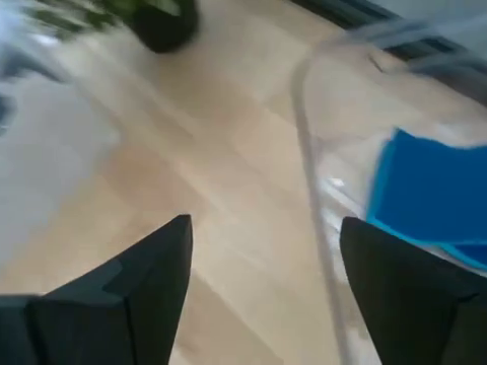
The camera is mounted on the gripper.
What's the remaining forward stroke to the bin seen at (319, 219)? Around 12.1 cm forward.
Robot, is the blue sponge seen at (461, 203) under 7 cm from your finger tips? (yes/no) no
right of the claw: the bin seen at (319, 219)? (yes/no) yes
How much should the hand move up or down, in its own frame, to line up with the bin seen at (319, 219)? Move the gripper 5.5 cm down.
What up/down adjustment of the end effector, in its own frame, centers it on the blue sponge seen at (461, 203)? Shift 3.1 cm down.
